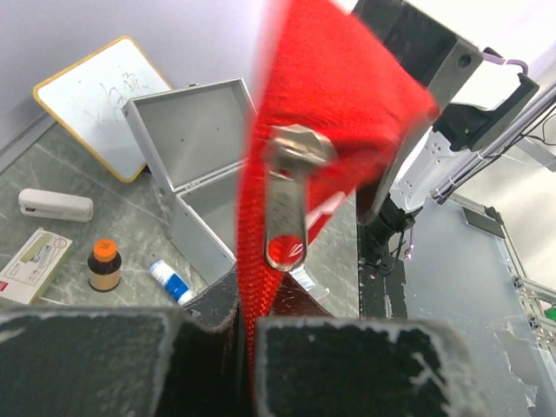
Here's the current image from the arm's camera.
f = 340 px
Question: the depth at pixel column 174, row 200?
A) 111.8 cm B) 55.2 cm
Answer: B) 55.2 cm

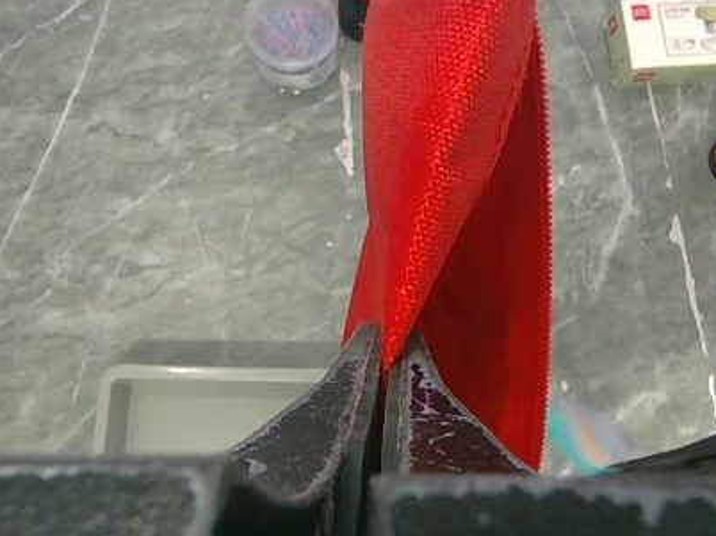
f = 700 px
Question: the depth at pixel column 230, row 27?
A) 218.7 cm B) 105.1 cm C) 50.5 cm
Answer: C) 50.5 cm

